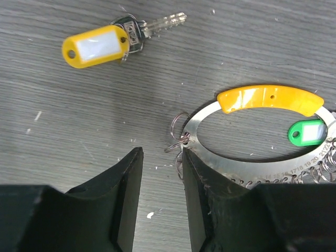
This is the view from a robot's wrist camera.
Can u tell how long the green key seen at 310,131 is
Give it in mm. Roughly is fine. Digits only.
=> 34
So which is further, the green key seen at 310,131 or the yellow key seen at 97,47?
=> green key
